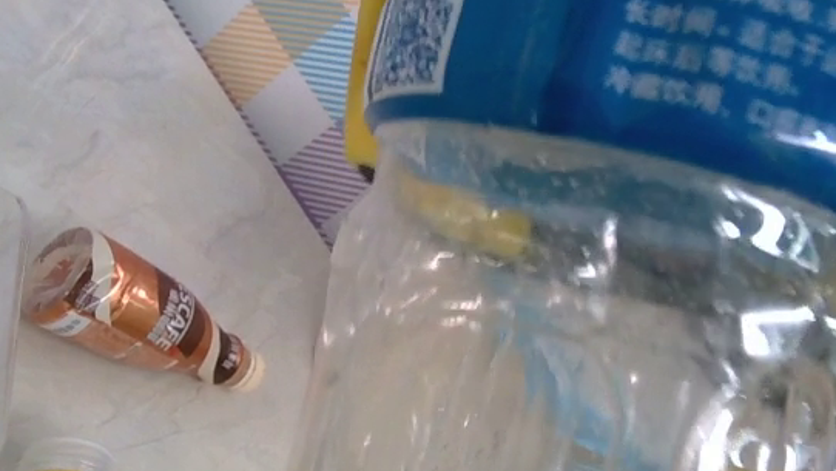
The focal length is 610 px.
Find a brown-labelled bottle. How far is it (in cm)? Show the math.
Pixel: (141, 315)
Endpoints: (127, 364), (166, 275)
Size in pixels = √((166 - 127)² + (364 - 275)²) = 97 px
Actual size ≈ 5.7 cm
Depth = focal length · actual size / size in pixels = 610 · 5.7 / 97 = 35.8 cm
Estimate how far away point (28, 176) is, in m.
0.393
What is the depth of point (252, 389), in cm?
46.0
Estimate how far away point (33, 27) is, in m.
0.477
